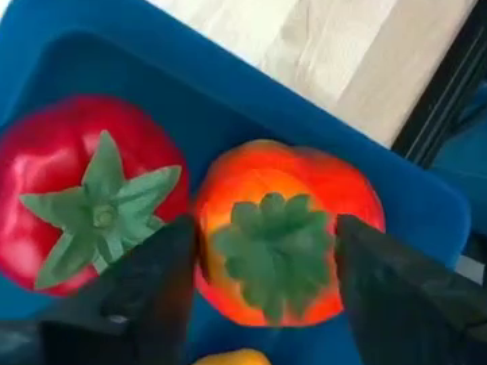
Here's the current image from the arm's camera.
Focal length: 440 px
A bar sliding in from the left side of the image would reach which one last, the red tomato at (80, 199) or the orange-red tomato at (275, 253)?
the orange-red tomato

Which way should the wrist shift in the image, right or left, to go from hovering above the red tomato at (80, 199) to hovering above the orange-red tomato at (275, 253)?
right

